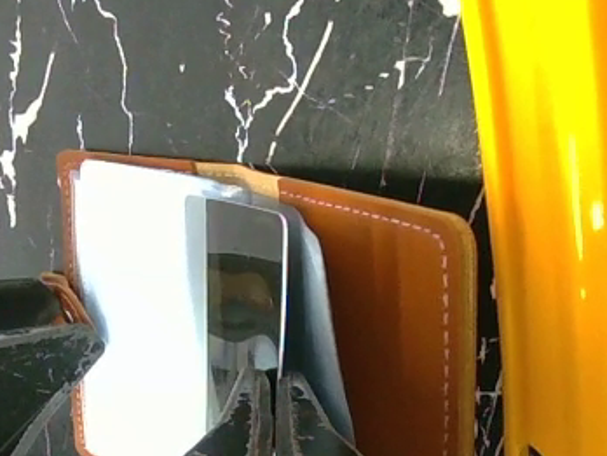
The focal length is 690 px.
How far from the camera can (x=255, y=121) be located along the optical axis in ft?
0.56

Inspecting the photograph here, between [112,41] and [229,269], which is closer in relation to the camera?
[229,269]

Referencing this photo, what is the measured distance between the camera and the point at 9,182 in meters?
0.24

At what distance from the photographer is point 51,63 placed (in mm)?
215

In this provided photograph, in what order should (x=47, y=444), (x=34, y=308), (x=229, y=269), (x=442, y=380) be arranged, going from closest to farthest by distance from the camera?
(x=442, y=380)
(x=229, y=269)
(x=34, y=308)
(x=47, y=444)

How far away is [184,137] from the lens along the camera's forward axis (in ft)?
0.61

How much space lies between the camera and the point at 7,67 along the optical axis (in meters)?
0.23

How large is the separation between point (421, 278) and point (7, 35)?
0.546 ft

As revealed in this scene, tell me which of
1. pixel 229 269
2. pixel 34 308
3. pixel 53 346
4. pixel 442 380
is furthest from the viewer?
pixel 34 308

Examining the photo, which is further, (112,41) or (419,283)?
(112,41)

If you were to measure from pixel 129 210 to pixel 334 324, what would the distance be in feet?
0.24

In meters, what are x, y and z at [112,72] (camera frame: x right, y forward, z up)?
(-0.055, 0.199, 0.044)

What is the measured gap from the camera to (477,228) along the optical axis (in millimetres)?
141

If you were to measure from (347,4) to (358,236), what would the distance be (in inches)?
1.98

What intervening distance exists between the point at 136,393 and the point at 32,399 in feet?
0.10

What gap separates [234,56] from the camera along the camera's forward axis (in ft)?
0.57

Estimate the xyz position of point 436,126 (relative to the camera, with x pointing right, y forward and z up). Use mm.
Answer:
(27, 144, 20)

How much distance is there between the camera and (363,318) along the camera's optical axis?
0.481 ft

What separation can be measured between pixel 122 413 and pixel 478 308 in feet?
0.40

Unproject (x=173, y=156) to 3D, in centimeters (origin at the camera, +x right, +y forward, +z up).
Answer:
(-3.6, 18.9, 1.9)

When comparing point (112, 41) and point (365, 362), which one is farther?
point (112, 41)

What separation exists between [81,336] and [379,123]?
0.11 meters

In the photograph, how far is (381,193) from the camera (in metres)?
0.15
